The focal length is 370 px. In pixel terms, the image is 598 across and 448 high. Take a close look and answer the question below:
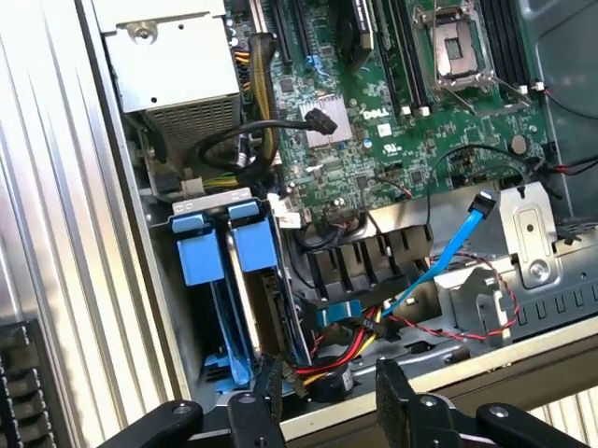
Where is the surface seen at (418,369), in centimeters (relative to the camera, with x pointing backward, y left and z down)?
(-23.3, -7.6, 9.0)

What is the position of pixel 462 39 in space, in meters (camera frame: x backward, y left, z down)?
(-0.386, -0.174, -0.200)

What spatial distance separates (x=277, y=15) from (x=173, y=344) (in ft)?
1.013

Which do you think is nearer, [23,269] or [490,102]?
[23,269]

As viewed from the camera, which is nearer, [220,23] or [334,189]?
[220,23]

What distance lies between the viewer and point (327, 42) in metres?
0.364

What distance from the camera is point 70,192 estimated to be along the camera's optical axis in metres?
0.345

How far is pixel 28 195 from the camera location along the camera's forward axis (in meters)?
0.339

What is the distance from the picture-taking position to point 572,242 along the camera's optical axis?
0.300 m

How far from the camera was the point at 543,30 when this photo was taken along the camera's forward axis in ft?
1.256

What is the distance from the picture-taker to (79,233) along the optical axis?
0.346 meters

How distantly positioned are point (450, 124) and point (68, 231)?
39.6 centimetres

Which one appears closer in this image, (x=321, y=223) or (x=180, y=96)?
(x=180, y=96)

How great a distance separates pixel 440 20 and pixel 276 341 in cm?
36.7

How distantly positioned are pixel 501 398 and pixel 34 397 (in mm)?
360

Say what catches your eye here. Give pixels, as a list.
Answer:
- blue cable (448,253)

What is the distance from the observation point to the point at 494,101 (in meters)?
0.395

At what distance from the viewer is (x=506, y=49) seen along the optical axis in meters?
0.393
